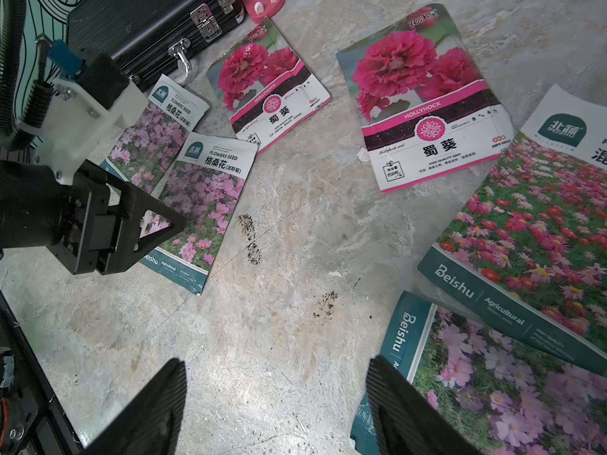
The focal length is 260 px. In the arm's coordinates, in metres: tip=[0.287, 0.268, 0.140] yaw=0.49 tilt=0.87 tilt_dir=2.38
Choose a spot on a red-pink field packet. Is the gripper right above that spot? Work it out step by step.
Red-pink field packet: at (550, 220)
Spot straight below the gripper: (326, 346)
Offset right in the image: about 0.165 m
Offset up in the image: about 0.083 m
Image right, in the arm's axes = (cos(yaw), sin(yaw)) = (cos(0.49), sin(0.49)) = (0.882, 0.471)
Image up, in the arm's axes = (-sin(yaw), cos(yaw)) = (-0.471, 0.882)
Move = offset right * image right + offset up * image up = 0.165 * (0.882, 0.471) + 0.083 * (-0.471, 0.882) = (0.106, 0.151) m
Goal = tip + move = (0.287, 0.268) + (0.106, 0.151) = (0.393, 0.419) m
Length of the move = sqrt(0.106^2 + 0.151^2) = 0.184 m
Lined up (within 0.02 m)? 0.184 >= 0.02, so no
